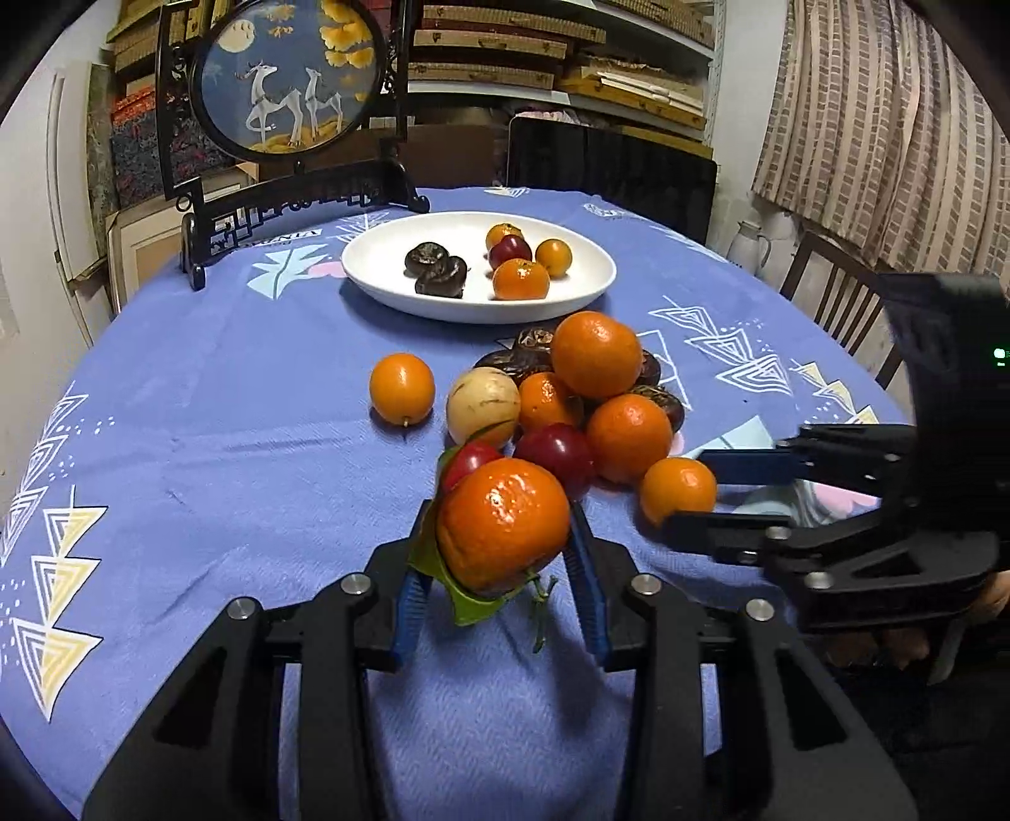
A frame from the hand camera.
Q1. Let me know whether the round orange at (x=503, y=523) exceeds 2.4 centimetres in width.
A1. Yep.

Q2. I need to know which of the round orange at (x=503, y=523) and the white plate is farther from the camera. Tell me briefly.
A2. The white plate lies farther out.

